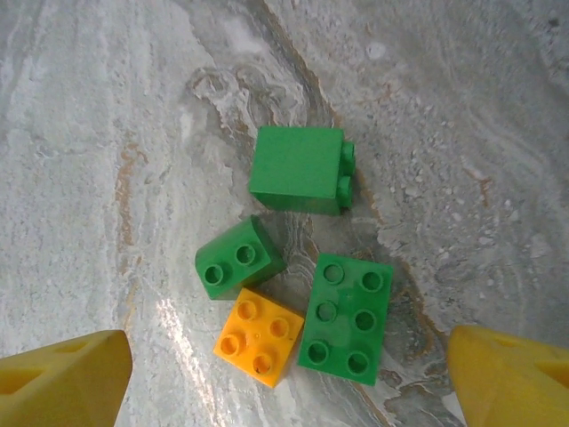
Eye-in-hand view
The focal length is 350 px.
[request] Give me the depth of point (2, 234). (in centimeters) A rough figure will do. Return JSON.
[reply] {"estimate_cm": 22}
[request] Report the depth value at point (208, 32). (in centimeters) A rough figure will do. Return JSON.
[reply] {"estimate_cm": 22}
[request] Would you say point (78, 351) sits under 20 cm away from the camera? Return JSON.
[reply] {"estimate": true}
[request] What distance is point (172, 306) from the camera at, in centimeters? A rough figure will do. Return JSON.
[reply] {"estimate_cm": 18}
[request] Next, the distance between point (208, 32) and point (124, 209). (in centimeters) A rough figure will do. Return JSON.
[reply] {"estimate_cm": 12}
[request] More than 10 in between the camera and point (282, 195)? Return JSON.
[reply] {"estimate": false}
